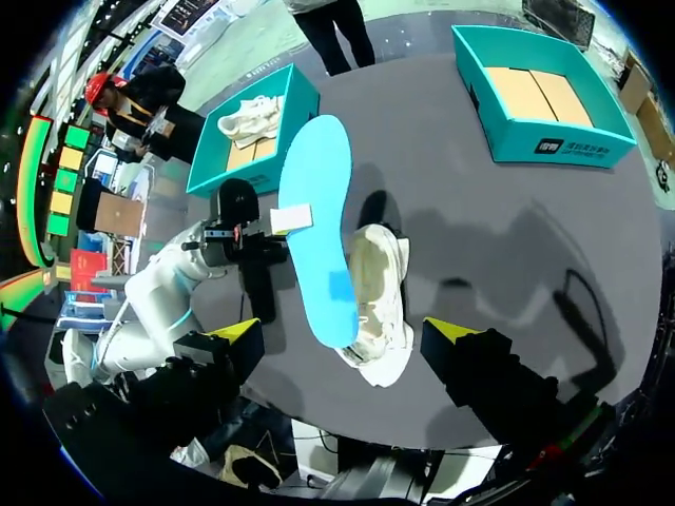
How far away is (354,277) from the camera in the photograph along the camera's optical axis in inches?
14.29

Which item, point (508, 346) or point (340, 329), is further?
point (340, 329)

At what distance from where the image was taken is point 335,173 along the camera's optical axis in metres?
0.211

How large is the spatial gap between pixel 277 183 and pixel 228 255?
1.015ft

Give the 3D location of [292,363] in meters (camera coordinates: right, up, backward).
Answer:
(-0.119, -0.290, -0.474)

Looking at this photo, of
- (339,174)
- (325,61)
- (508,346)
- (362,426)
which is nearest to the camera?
(508,346)

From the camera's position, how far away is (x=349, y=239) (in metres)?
0.453

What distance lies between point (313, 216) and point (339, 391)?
0.408 meters

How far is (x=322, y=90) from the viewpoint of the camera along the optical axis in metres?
0.546

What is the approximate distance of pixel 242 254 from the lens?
0.253 metres

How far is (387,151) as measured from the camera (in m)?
0.441

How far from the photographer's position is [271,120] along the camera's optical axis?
0.518m

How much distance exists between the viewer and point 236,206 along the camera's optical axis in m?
0.267

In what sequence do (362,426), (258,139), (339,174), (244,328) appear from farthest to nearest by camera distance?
1. (258,139)
2. (362,426)
3. (339,174)
4. (244,328)

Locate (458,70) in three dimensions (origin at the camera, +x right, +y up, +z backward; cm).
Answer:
(29.4, 43.8, -38.2)

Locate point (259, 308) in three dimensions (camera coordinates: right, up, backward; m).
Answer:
(-0.212, -0.170, -0.533)

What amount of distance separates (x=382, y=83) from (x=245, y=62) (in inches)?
136.54

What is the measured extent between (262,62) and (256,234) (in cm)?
337.6

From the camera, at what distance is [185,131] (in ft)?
3.501

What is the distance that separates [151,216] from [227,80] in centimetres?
281.1

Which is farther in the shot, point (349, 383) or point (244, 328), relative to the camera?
point (349, 383)

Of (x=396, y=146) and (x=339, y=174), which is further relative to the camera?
(x=396, y=146)

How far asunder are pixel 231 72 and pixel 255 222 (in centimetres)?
396.6
